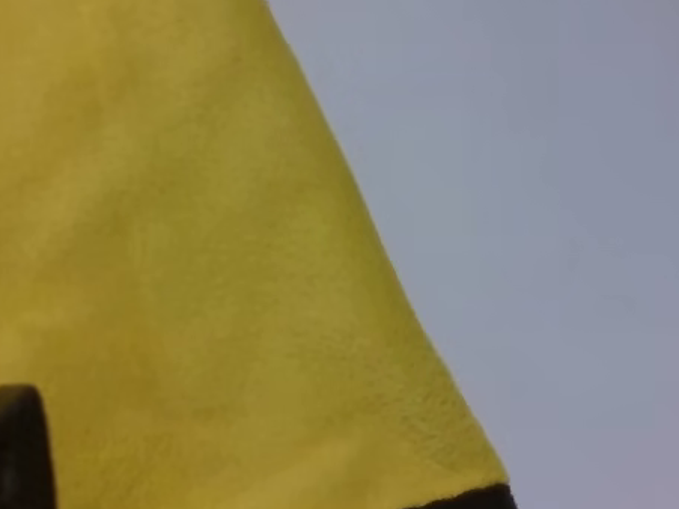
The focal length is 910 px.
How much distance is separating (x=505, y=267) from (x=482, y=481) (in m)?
0.073

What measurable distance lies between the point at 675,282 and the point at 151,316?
15.6 centimetres

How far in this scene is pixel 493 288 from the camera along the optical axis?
0.268 meters

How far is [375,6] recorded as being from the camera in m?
0.303

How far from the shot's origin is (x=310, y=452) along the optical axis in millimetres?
221

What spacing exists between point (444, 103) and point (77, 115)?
112 mm

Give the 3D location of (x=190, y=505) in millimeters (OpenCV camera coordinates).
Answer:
(-34, 58, 219)

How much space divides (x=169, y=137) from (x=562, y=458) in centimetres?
14.0

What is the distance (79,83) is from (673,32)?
0.667 feet

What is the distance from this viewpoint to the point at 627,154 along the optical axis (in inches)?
11.65

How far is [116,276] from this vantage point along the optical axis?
0.242 meters

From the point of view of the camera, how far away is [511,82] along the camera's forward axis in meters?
0.300

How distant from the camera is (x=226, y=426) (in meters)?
0.227

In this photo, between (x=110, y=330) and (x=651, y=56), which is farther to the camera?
(x=651, y=56)

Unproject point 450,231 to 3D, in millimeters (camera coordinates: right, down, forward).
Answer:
(33, -7, 273)

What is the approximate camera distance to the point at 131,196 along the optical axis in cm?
25.1

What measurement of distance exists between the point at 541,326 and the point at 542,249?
0.025 meters

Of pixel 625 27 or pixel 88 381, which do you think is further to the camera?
pixel 625 27

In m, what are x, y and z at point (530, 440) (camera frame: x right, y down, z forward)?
(0.052, 0.050, 0.251)

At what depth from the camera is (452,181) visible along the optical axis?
0.919 ft

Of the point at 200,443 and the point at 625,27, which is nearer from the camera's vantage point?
the point at 200,443
